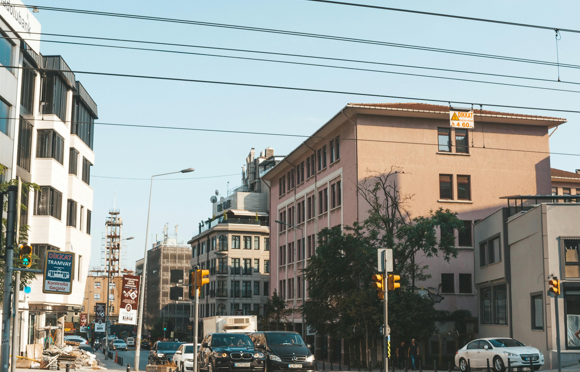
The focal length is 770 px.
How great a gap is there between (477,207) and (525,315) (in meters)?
17.1

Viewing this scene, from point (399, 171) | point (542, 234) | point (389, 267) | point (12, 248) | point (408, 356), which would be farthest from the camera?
point (399, 171)

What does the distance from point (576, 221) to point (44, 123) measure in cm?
2868

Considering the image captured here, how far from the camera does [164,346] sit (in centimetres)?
4309

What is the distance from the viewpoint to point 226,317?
42.8 meters

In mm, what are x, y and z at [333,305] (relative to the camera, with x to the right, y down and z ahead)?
(2511, 6975, 45398)

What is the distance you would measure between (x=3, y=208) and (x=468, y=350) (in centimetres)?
2589

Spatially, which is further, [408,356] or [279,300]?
[279,300]

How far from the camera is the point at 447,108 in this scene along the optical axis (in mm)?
55804

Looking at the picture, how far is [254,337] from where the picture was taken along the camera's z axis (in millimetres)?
33781

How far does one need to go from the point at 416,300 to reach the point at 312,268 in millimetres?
6507

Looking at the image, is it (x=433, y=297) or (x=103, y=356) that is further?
(x=103, y=356)

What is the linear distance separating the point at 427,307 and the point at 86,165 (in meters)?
24.0

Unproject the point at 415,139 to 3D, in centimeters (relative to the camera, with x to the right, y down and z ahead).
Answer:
(886, -330, 5525)

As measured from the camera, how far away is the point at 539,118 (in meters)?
56.4

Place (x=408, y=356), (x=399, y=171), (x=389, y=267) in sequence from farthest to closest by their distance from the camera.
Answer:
(x=399, y=171) > (x=408, y=356) > (x=389, y=267)

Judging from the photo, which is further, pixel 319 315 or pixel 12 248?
pixel 319 315

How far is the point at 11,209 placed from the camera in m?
10.6

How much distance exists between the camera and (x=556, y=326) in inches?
1227

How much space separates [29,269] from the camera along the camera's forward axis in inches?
476

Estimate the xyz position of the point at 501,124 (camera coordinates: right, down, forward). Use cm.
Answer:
(1520, -445, 5666)

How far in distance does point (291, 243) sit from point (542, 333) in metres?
37.1

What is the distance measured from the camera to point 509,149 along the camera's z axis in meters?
54.4
